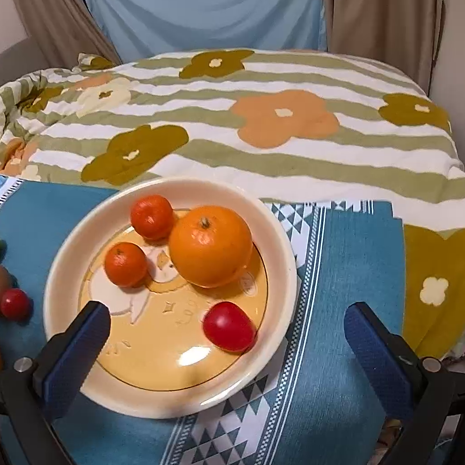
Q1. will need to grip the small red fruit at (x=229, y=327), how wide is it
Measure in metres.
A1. About 0.037 metres

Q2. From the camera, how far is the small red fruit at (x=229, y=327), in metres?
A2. About 0.165 metres

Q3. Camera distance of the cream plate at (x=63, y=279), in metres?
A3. About 0.208 metres

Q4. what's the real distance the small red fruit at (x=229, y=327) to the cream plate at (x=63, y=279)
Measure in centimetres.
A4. About 15.0 centimetres

